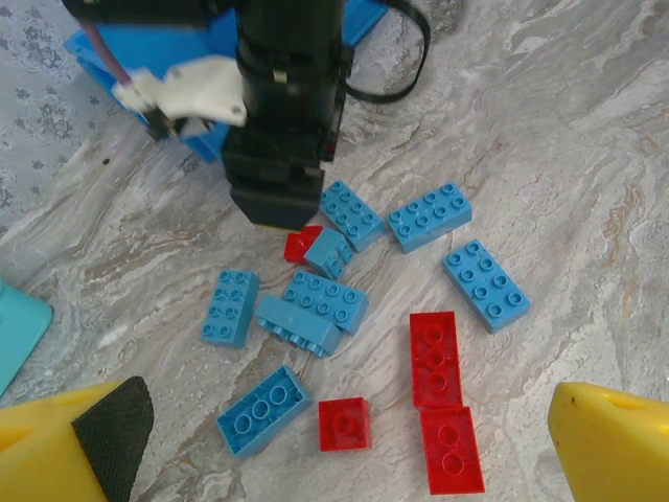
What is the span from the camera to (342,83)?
277 mm

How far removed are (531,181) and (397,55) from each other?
222 mm

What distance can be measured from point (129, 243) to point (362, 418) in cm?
31.6

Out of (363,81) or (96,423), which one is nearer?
(96,423)

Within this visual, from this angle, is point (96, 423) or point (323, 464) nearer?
point (96, 423)

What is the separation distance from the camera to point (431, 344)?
0.283m

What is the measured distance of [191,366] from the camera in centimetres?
34.8

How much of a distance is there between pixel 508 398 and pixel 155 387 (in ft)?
0.923

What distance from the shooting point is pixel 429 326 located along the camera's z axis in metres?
0.287

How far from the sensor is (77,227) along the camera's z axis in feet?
1.544

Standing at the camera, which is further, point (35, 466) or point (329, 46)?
point (329, 46)

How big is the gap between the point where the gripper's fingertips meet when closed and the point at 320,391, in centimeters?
22.8

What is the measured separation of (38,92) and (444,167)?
1.648ft

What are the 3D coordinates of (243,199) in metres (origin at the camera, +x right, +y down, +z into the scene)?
(-0.064, -0.035, 0.271)

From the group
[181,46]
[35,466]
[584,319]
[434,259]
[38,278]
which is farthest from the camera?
[181,46]

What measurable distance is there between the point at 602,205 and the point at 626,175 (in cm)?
3.5

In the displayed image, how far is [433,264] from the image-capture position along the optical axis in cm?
33.3

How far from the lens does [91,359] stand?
379mm

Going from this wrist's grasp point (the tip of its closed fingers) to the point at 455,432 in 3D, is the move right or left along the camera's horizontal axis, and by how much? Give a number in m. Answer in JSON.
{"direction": "right", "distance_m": 0.071}

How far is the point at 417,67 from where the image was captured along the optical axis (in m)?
0.444

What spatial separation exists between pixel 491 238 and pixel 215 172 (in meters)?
0.297

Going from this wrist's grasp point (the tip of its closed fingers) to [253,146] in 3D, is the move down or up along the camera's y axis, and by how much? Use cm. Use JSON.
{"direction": "up", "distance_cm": 9.7}

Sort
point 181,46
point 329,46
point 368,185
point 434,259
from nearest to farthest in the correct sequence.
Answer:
point 329,46 < point 434,259 < point 368,185 < point 181,46

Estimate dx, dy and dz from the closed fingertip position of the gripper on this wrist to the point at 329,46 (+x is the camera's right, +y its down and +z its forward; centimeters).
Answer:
(-0.6, -14.3, 12.1)

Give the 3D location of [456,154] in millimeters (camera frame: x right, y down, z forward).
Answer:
(107, -90, 377)

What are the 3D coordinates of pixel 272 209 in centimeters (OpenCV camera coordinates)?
(-4.5, -2.8, 27.7)

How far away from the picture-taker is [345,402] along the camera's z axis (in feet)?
0.910
